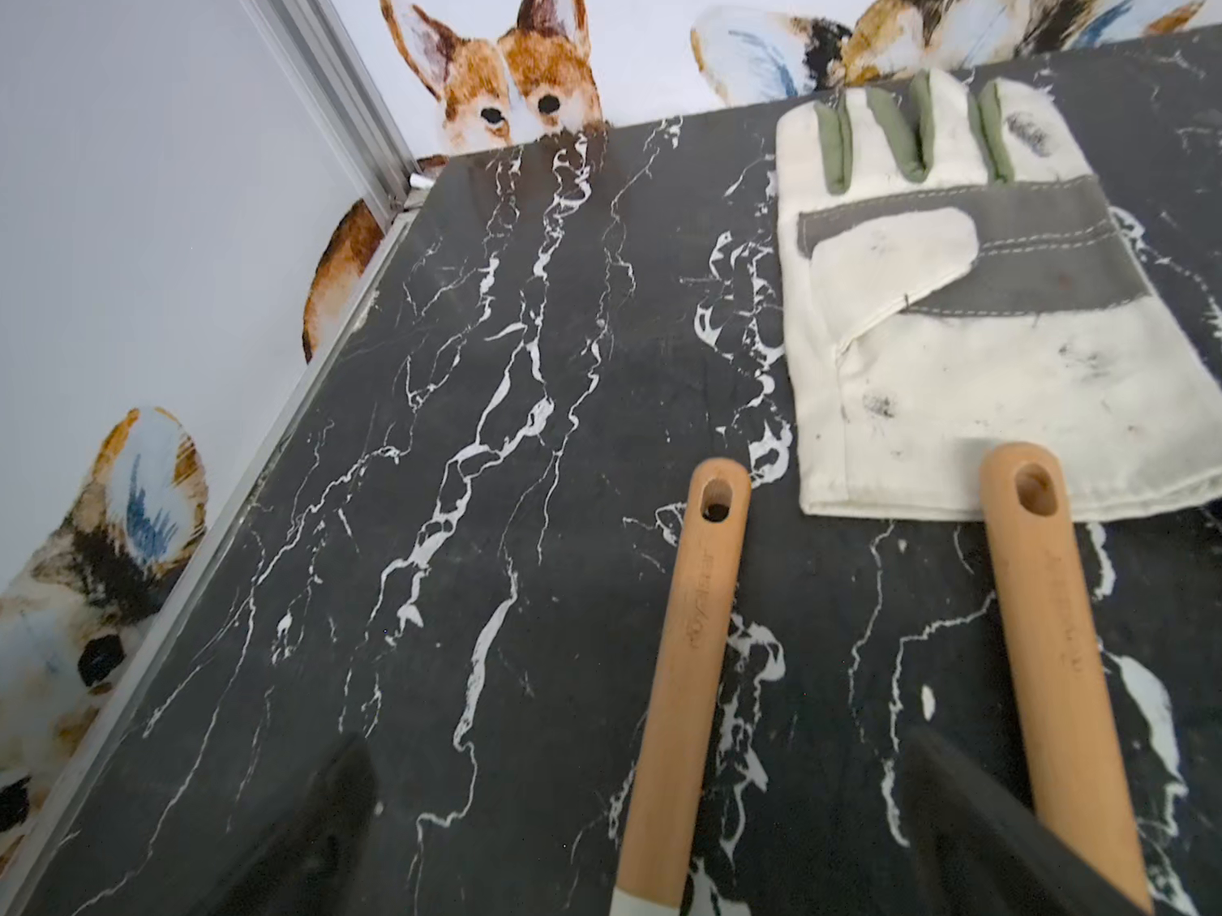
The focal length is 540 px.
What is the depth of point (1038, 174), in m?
0.242
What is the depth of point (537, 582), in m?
0.200
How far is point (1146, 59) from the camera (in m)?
0.278
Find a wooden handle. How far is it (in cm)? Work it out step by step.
Pixel: (700, 618)
Opposite edges: (649, 701), (714, 713)
Apparent size = sqrt((714 - 649)^2 + (713 - 701)^2) = 66 px
True size ≈ 1.8 cm
Distance from the camera = focal length * true size / apparent size = 540 * 1.8 / 66 = 14.7 cm
